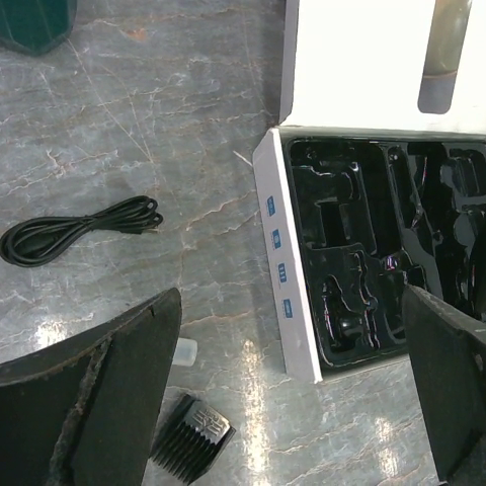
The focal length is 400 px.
What lateral direction should the gripper take to retreat from the green mug seen at (x=27, y=25)?

right

do the fingertips overshoot the green mug seen at (x=27, y=25) when the gripper goes 4 in forward? (yes/no)

No.

To end up at the box seen at (x=357, y=70), should the green mug seen at (x=27, y=25) be nudged left or right?

right

